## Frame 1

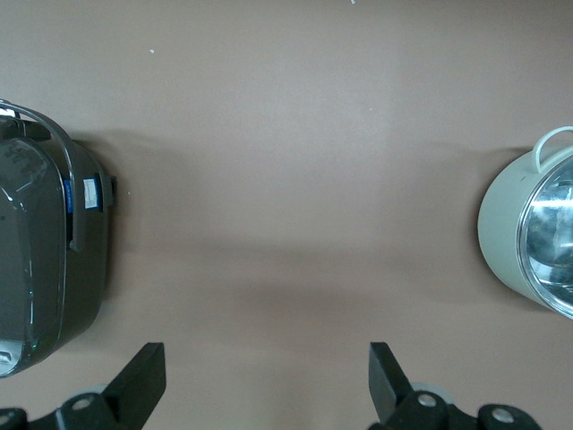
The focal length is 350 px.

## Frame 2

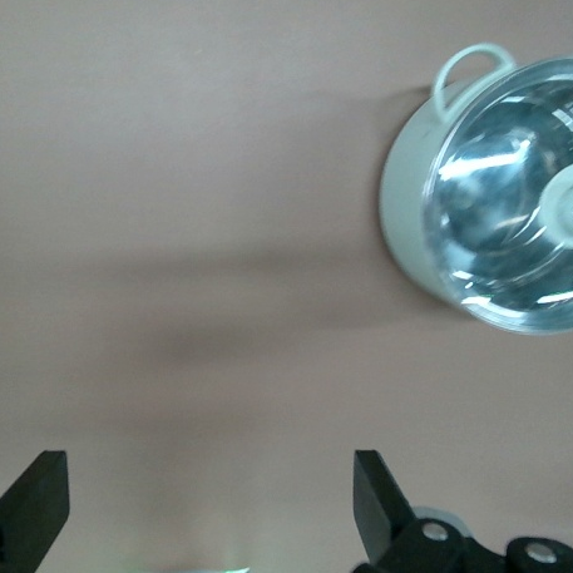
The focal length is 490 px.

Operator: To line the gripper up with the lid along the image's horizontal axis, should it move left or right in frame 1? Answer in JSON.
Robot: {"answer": "left"}
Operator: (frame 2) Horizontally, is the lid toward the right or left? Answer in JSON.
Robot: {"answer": "right"}
